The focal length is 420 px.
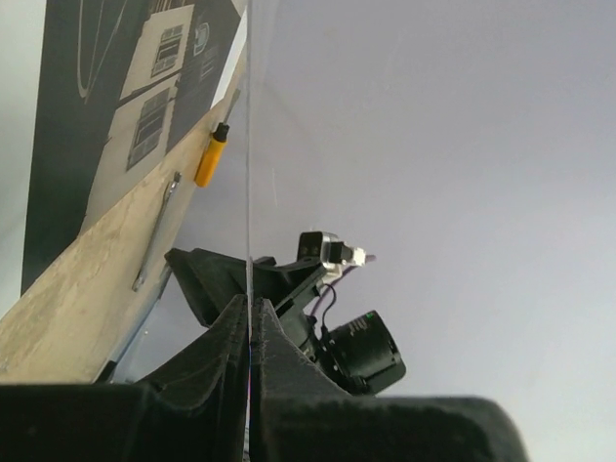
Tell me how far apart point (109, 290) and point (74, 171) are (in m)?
0.185

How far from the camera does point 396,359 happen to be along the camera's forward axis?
16.36 inches

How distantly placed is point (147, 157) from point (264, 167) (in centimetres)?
36.3

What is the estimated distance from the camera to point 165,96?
0.199 m

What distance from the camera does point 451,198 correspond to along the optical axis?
57.7 cm

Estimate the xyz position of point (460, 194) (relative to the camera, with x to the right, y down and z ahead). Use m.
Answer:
(0.201, -0.048, 0.574)

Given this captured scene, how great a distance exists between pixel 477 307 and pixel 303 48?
1.468ft

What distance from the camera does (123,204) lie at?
0.758ft

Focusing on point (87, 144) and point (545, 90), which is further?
point (545, 90)

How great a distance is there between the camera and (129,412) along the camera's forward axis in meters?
0.032

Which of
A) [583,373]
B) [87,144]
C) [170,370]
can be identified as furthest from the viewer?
[583,373]

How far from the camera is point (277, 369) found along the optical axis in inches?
3.19

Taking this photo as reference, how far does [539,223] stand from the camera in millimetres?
587

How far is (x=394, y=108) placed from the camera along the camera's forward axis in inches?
20.86

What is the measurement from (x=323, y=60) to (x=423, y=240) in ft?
0.919

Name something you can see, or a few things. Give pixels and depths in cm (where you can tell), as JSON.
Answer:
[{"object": "orange-handled screwdriver", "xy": [211, 157], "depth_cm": 44.4}, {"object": "thin clear sheet", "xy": [254, 142]}]

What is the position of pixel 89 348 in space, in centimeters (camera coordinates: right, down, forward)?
(-17.4, 9.3, 31.8)

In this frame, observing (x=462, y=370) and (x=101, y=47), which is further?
(x=462, y=370)
